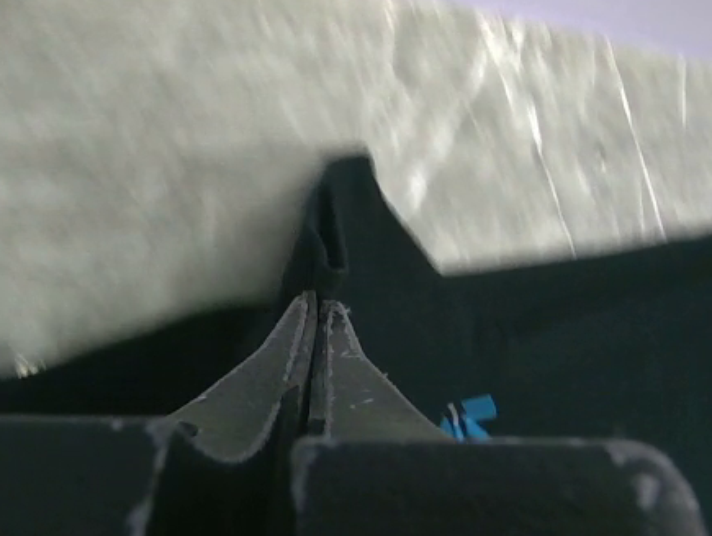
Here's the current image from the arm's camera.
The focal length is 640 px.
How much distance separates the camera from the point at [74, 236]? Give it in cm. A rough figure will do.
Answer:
25 centimetres
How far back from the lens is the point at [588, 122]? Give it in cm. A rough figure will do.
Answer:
43 centimetres
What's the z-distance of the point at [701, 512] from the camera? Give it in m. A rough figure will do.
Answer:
0.42 metres
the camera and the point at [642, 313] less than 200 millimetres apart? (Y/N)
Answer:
N
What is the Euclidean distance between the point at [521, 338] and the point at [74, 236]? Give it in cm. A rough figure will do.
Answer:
24 centimetres
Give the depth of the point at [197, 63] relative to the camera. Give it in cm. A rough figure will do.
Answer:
29 centimetres
